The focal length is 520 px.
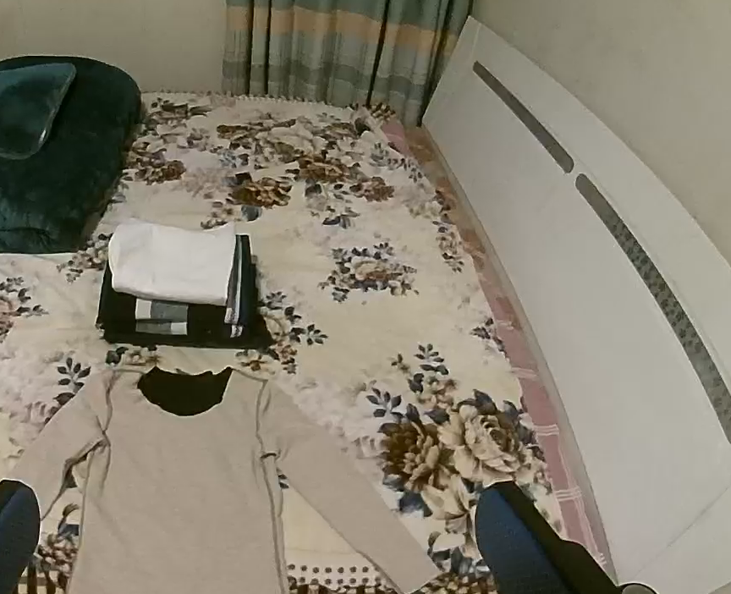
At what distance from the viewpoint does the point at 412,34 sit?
1.773 meters

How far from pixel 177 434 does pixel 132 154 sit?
0.822 meters

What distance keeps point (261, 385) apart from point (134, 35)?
1.694 m

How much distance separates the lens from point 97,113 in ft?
3.582

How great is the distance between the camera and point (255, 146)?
4.102ft

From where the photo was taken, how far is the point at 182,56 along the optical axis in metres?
1.805

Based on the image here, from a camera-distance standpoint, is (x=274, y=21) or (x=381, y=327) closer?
(x=381, y=327)

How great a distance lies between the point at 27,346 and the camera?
2.278 ft

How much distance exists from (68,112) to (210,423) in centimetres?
89.2

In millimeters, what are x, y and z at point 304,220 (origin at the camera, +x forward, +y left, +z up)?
(1035, 120, 154)

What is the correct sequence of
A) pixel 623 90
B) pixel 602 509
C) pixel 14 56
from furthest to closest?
pixel 14 56 > pixel 623 90 > pixel 602 509

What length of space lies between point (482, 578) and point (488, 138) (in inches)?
49.42

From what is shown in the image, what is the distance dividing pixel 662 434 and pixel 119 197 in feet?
3.785

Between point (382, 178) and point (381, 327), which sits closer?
point (381, 327)

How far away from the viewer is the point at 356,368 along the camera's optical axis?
0.774m

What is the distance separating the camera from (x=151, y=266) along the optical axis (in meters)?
0.829

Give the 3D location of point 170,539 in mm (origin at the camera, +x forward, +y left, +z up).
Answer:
(528, 218, -283)

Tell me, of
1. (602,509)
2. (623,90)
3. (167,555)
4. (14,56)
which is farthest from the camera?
(14,56)

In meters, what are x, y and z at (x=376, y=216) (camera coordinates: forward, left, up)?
(1.091, -0.025, 0.169)

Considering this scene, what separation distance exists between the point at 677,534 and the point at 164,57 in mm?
2143

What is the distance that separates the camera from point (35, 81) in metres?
1.021

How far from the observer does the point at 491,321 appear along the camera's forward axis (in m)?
0.911
